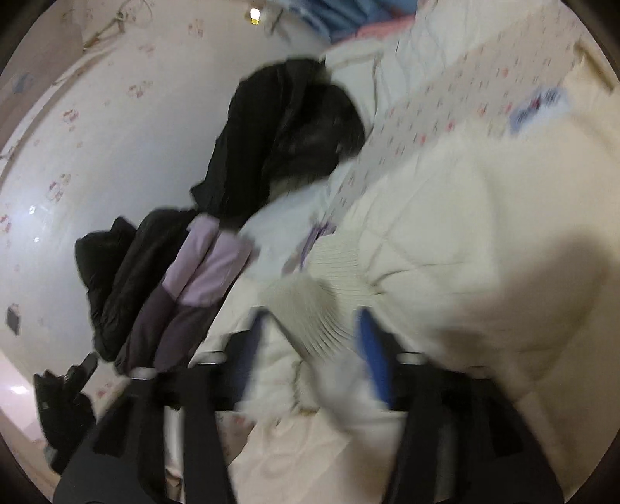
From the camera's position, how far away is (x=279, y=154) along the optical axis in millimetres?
455

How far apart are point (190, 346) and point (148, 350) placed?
76 mm

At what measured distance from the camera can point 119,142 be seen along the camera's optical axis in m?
0.64

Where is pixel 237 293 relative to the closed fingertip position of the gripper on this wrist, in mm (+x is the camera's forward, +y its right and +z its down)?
(230, -112, 26)

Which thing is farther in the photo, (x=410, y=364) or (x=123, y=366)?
(x=123, y=366)

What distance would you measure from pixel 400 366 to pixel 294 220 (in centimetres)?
37.8

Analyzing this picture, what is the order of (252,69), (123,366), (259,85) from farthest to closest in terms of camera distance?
1. (252,69)
2. (259,85)
3. (123,366)

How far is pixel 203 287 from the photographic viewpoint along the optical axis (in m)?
0.35

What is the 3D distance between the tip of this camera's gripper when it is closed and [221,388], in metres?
0.07

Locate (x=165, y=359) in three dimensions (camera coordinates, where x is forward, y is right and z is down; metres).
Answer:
(0.299, -0.224, 0.166)

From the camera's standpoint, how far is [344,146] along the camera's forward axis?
40.9 cm

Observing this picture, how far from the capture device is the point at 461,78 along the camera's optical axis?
0.19 m

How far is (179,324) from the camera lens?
32.2cm

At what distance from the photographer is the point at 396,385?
0.220 ft

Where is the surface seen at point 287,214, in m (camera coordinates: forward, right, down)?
(0.458, -0.041, -0.074)

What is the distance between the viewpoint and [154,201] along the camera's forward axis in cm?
71.0

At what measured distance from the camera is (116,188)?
2.092ft

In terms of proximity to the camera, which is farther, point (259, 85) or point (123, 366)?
point (259, 85)

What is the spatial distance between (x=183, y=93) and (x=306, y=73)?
72.0cm

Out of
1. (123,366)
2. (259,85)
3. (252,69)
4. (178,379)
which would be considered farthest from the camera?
(252,69)

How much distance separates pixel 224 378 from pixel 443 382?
74 mm

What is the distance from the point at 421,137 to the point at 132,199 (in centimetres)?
87.8

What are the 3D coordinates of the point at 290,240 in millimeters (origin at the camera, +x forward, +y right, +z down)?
(400, -31, -22)

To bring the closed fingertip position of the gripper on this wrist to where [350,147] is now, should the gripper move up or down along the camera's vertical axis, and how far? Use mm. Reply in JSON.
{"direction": "up", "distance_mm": 229}

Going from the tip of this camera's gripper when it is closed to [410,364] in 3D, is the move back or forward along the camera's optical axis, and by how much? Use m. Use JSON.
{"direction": "back", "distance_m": 0.057}
